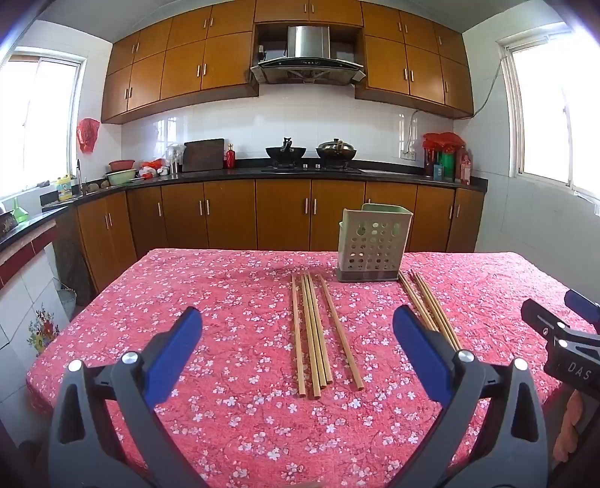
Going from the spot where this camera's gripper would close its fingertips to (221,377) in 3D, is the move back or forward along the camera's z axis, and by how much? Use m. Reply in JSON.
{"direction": "forward", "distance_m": 0.092}

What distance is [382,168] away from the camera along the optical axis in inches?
79.48

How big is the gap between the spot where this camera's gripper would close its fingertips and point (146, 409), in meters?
0.099

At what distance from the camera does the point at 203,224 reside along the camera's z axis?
1614mm

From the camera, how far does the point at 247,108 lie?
1.825 metres

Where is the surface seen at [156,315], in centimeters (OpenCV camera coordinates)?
(-23.0, 11.3, 30.9)

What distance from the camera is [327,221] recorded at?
161.8 centimetres

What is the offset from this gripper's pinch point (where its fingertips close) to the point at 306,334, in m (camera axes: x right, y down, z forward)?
(0.011, 0.089, 0.174)

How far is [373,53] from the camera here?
1315 millimetres

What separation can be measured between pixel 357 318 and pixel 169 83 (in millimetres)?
2180

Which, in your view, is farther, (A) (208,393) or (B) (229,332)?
(B) (229,332)

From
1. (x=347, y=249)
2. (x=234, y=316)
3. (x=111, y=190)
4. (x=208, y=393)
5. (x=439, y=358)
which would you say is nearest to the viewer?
(x=439, y=358)

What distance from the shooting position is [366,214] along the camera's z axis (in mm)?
387

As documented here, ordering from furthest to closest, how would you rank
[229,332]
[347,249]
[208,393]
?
[347,249], [229,332], [208,393]

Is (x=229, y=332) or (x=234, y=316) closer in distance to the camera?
(x=229, y=332)

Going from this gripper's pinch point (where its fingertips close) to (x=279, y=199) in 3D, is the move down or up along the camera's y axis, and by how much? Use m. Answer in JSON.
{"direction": "up", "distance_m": 0.350}

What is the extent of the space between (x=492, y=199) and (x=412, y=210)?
2.688ft

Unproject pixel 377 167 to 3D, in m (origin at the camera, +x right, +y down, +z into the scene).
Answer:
(0.743, -0.740, 2.017)

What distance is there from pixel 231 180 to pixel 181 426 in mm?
1531

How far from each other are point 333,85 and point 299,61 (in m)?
0.560

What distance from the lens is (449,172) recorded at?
5.792 feet

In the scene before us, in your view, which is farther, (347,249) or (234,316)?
(347,249)

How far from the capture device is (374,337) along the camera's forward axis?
29.1 centimetres

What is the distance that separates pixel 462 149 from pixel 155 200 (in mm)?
2722

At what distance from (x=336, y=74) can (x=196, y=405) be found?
2097 mm

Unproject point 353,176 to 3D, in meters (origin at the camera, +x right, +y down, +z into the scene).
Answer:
(0.372, -0.472, 1.504)

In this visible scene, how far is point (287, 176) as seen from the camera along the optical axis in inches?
59.22
